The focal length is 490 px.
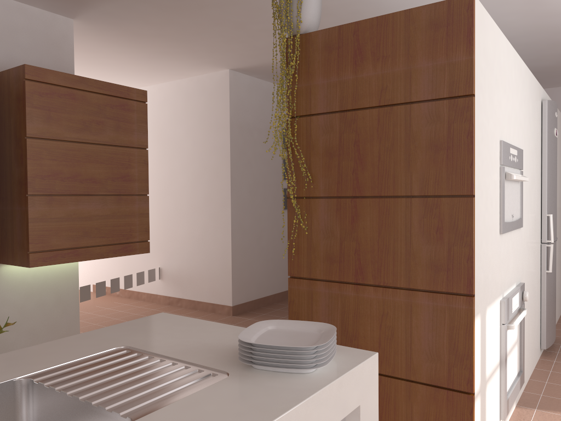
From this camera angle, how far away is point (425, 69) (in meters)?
2.03

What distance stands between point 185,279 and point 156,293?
51 centimetres

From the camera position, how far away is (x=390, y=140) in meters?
2.13

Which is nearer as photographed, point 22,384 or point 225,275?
point 22,384

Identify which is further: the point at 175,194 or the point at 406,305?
the point at 175,194

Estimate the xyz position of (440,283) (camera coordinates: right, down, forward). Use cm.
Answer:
(67, 30, 202)

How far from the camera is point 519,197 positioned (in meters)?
2.76

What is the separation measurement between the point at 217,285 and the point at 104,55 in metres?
2.47

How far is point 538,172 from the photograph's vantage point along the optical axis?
11.4 feet

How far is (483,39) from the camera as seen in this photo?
80.9 inches

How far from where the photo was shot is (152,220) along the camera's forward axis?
561 centimetres

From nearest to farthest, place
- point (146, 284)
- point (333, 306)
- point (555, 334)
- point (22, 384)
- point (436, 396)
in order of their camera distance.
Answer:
point (22, 384)
point (436, 396)
point (333, 306)
point (555, 334)
point (146, 284)

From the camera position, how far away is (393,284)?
2.14 metres

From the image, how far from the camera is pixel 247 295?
5157mm

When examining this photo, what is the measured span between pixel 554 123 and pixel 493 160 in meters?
1.88

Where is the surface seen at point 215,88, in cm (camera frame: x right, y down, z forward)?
(-67, -126, 500)

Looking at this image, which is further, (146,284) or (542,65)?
(146,284)

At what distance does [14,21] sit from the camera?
124 inches

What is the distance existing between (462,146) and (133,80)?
14.0 ft

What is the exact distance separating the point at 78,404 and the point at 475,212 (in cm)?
159

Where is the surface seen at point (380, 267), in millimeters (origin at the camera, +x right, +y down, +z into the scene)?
(447, 256, 2174)

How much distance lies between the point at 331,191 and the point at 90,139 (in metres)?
1.79

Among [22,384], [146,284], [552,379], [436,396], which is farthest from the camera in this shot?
[146,284]
